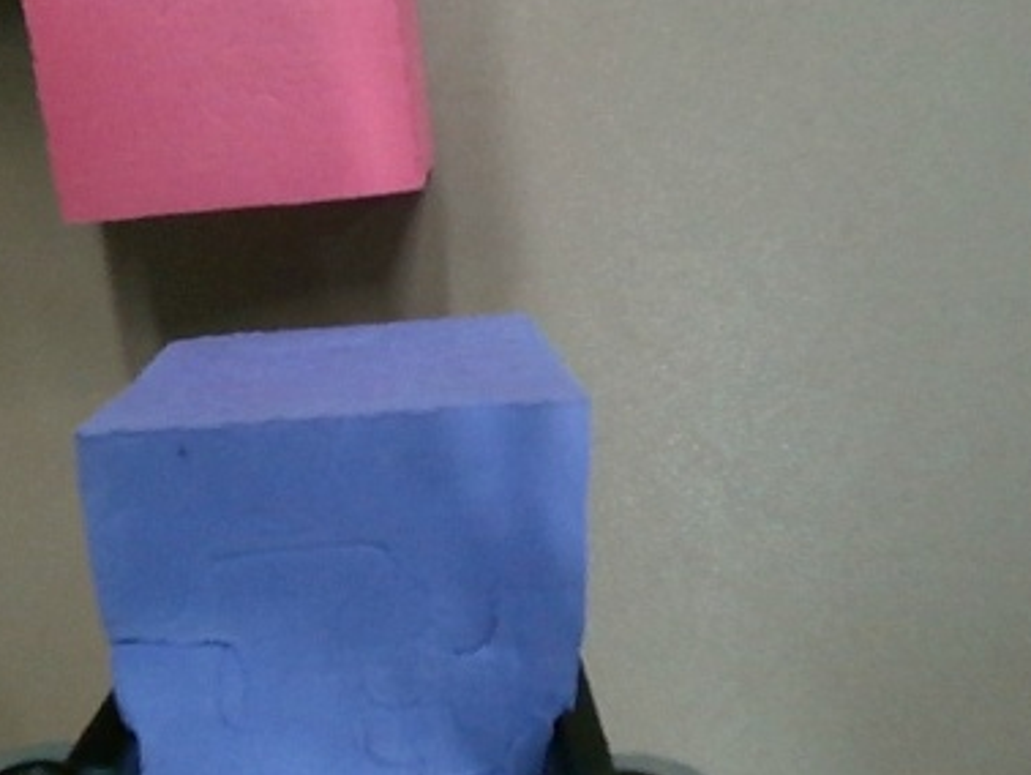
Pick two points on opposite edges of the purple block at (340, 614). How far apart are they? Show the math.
Physical size ≈ 5.6 cm
Opposite edges: (108, 632), (581, 596)
Apparent size = sqrt((581 - 108)^2 + (632 - 596)^2) = 474 px
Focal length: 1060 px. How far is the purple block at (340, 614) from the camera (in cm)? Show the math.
Distance from the camera = focal length * physical size / apparent size = 1060 * 5.6 / 474 = 12.5 cm
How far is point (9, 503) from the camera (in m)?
0.24
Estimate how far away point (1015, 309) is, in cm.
22.3
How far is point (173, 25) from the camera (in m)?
0.16
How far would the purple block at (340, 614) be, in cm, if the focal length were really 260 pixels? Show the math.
Distance from the camera = focal length * physical size / apparent size = 260 * 5.6 / 474 = 3.1 cm
